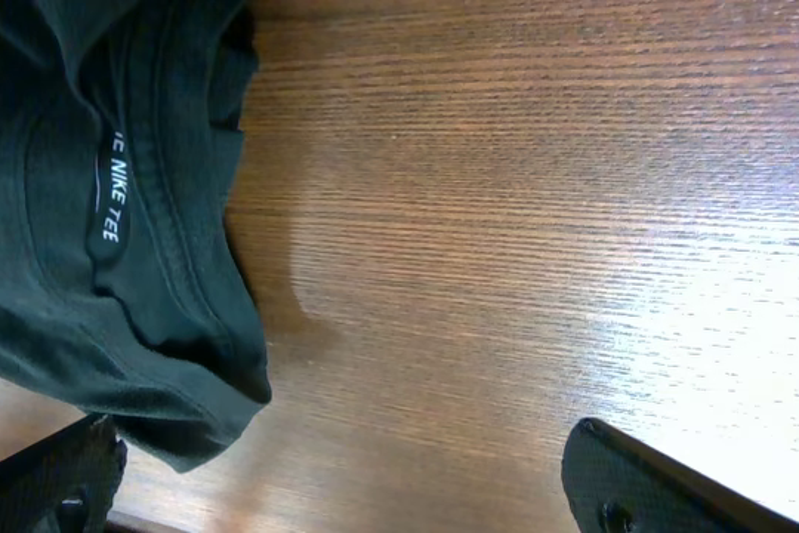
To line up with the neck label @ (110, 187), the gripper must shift left.
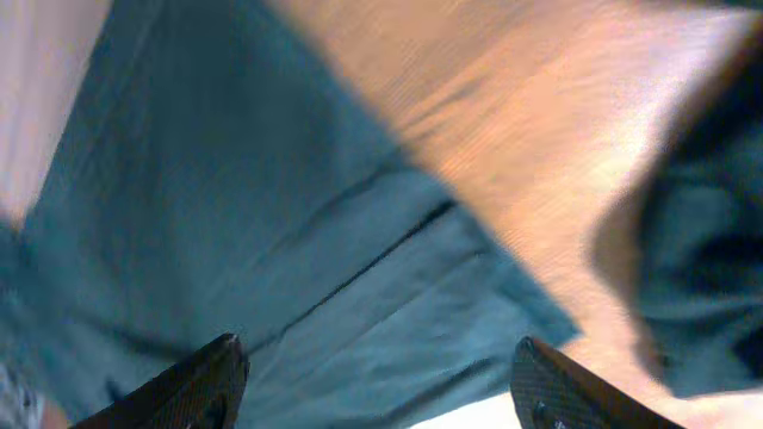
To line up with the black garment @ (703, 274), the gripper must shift right.
